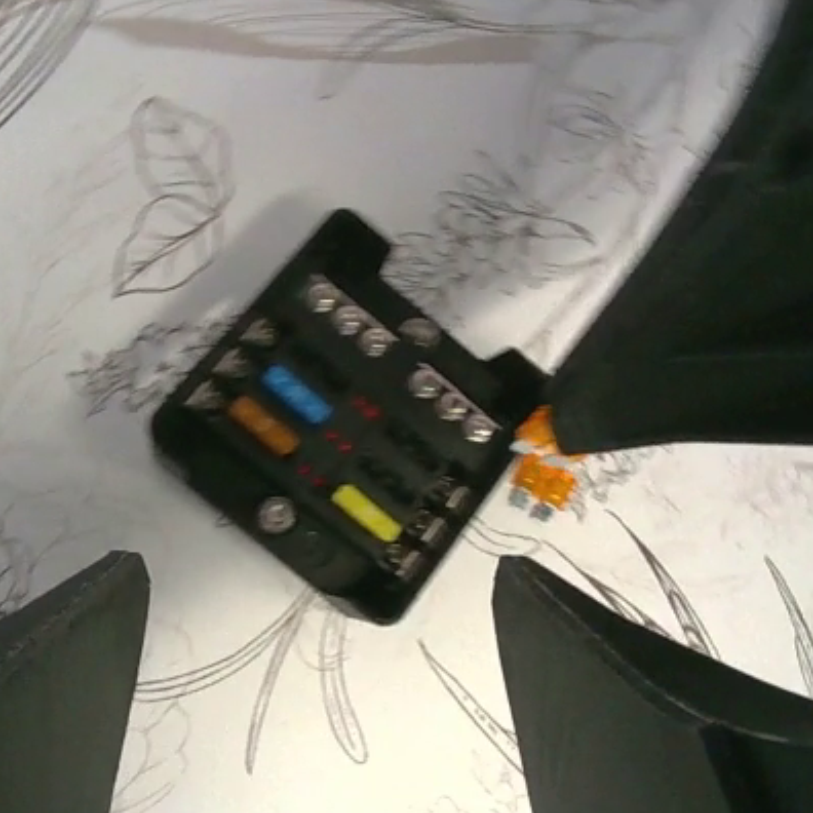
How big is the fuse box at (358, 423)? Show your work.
Actual span ≈ 8.6 cm
Opposite edges: (236, 319), (469, 517)
Span in pixels = √((469 − 236)² + (517 − 319)²) = 306 px
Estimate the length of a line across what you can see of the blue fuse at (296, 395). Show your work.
Actual span ≈ 2.1 cm
Opposite edges: (266, 369), (325, 420)
Span in pixels = √((325 − 266)² + (420 − 369)²) = 78 px
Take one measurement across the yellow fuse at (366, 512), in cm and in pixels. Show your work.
Actual span ≈ 2.1 cm
Opposite edges: (337, 488), (397, 539)
Span in pixels = √((397 − 337)² + (539 − 488)²) = 79 px
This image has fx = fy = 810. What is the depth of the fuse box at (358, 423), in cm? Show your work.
Distance = focal length × actual span ÷ span in pixels = 810 × 8.6 ÷ 306 = 22.8 cm
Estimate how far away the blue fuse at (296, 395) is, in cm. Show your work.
Distance = focal length × actual span ÷ span in pixels = 810 × 2.1 ÷ 78 = 21.8 cm
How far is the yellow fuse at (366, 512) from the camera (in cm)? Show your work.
Distance = focal length × actual span ÷ span in pixels = 810 × 2.1 ÷ 79 = 21.5 cm
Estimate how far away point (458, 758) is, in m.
0.25
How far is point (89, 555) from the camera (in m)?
0.23
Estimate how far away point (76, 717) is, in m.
0.11
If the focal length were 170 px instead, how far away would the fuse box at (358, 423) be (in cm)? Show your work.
Distance = focal length × actual span ÷ span in pixels = 170 × 8.6 ÷ 306 = 4.8 cm
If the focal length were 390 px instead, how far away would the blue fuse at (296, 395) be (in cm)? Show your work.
Distance = focal length × actual span ÷ span in pixels = 390 × 2.1 ÷ 78 = 10.5 cm
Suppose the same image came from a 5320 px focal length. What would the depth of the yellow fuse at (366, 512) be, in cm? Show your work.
Distance = focal length × actual span ÷ span in pixels = 5320 × 2.1 ÷ 79 = 141.4 cm
